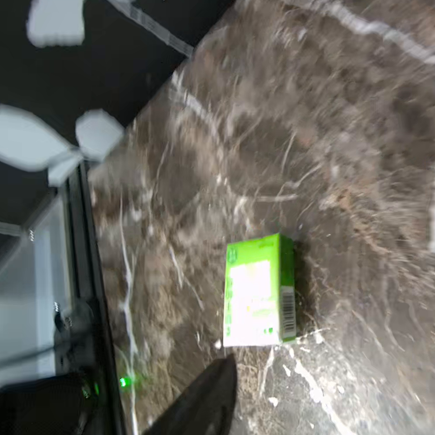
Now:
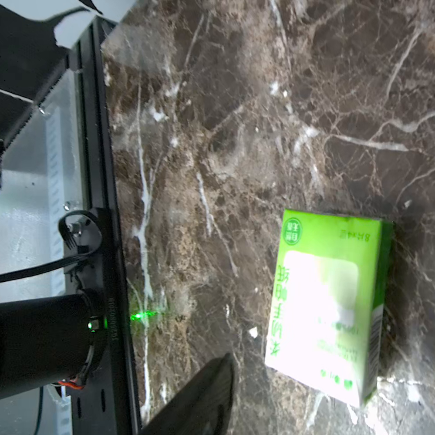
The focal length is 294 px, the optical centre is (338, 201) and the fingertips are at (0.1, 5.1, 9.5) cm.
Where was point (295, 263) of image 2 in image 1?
[235, 273]
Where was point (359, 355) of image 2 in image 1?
[275, 312]
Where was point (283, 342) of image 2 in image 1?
[232, 325]
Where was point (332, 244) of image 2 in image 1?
[254, 253]
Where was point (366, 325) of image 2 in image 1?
[278, 294]
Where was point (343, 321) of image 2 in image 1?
[265, 295]
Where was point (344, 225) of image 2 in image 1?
[260, 242]
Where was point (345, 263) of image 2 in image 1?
[262, 262]
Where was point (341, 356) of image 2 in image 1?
[264, 316]
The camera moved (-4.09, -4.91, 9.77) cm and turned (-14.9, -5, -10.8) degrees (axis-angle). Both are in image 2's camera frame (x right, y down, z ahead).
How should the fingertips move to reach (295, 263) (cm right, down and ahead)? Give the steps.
Same point in image 1: (235, 273)
Lens distortion: small
Corrected for the turn = (235, 273) rotated by (14.9, 5, 10.8) degrees = (261, 178)
Disparity in y = 178 - 263 = -85 px
Pixels from centre = 178 - 201 = -23 px
Depth = (focal length · move down - pixels from centre · move ahead) / disparity = (294 · (-4.91) - (-23) · 9.77) / (-85) = (-1443.54 - (-224.71)) / (-85) = -1218.83 / (-85) = 14.3 cm
Right of the camera ≈ -2.1 cm
Down from the camera ≈ 2.8 cm
Offset = (right, down, depth) - fingertips = (-2.1, 2.8, 14.3) - (0.1, 5.1, 9.5) = (-2.2, -2.3, 4.8) cm
Between the fingers? no
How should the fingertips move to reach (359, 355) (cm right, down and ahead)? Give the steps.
Same point in image 1: (275, 312)
Lens distortion: small
Corrected for the turn = (275, 312) rotated by (14.9, 5, 10.8) degrees = (293, 220)
Disparity in y = 220 - 355 = -135 px
Pixels from centre = 220 - 201 = 19 px
Depth = (focal length · move down - pixels from centre · move ahead) / disparity = (294 · (-4.91) - 19 · 9.77) / (-135) = (-1443.54 - 185.63) / (-135) = -1629.17 / (-135) = 12.1 cm
Right of the camera ≈ 0.9 cm
Down from the camera ≈ 5.9 cm
Offset = (right, down, depth) - fingertips = (0.9, 5.9, 12.1) - (0.1, 5.1, 9.5) = (0.8, 0.8, 2.6) cm
Between the fingers? no
